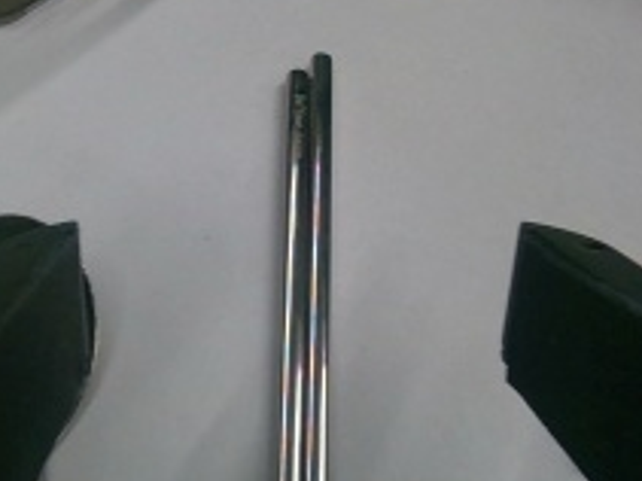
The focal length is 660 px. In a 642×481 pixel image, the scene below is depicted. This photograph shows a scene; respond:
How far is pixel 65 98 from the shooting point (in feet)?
0.628

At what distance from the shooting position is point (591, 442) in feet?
0.274

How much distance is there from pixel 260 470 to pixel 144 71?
13.0 centimetres

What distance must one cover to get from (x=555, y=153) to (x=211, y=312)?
4.85 inches

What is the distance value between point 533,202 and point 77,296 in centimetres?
14.8

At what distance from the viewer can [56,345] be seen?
0.269 ft

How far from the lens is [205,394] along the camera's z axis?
0.146 meters

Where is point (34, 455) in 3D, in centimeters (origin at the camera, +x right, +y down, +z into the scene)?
(-3.4, 2.5, 7.5)

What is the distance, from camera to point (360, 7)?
0.813 feet

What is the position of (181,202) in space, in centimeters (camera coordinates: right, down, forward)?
(-3.8, -1.0, 17.6)

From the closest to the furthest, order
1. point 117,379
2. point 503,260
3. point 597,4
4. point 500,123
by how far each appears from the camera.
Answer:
point 117,379 < point 503,260 < point 500,123 < point 597,4

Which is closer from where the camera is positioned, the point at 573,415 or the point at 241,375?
the point at 573,415

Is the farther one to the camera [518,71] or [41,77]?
[518,71]

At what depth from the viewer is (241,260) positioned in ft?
0.555

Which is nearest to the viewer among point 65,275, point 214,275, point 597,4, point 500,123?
point 65,275

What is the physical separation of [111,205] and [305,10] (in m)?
0.113

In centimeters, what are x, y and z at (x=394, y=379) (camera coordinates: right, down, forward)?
(1.6, 3.2, 15.8)

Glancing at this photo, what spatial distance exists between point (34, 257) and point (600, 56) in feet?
0.760

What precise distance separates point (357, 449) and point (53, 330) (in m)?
0.084

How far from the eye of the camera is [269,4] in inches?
9.40

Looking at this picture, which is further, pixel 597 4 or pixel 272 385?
pixel 597 4

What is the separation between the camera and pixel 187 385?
14.6 centimetres

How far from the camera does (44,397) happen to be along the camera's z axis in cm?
7.8
